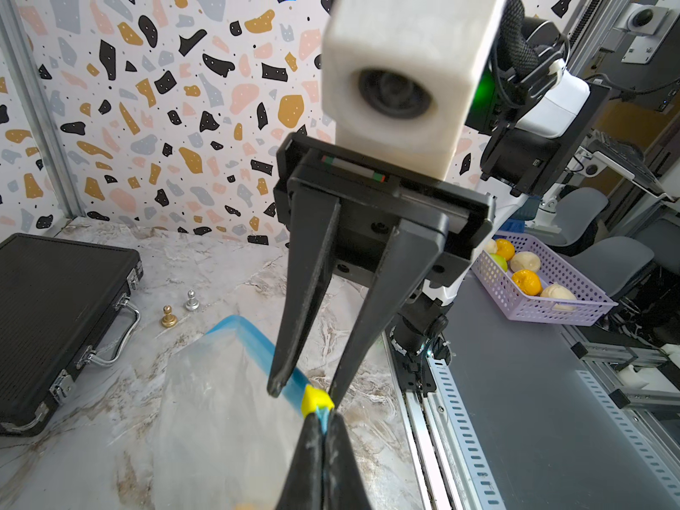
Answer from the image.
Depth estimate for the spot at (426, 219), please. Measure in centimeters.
It's about 11.9 cm away.
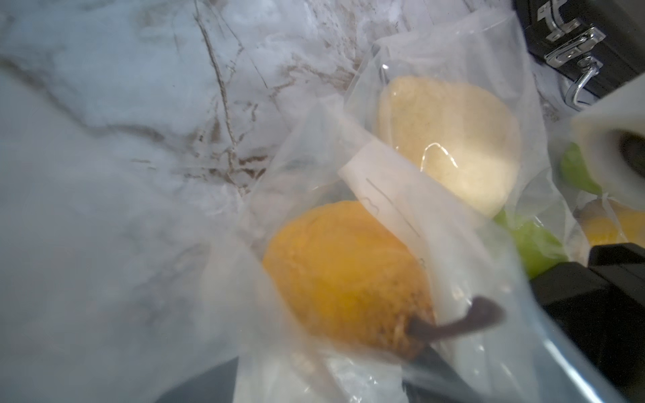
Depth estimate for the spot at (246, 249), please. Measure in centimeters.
It's about 12.1 cm away.
